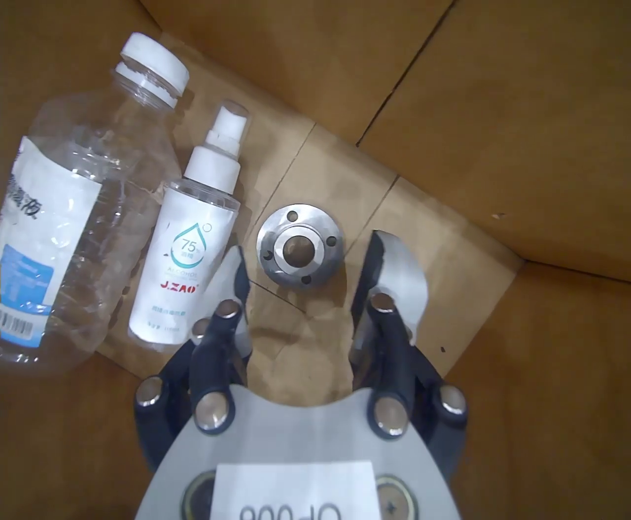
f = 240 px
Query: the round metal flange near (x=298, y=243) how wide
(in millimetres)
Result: 55 mm or so.
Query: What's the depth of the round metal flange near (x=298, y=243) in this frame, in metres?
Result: It's 0.154 m away.
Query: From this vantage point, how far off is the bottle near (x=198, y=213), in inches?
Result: 4.7 in, roughly.
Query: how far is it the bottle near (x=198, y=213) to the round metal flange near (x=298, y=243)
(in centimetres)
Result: Best guess: 6.2 cm.
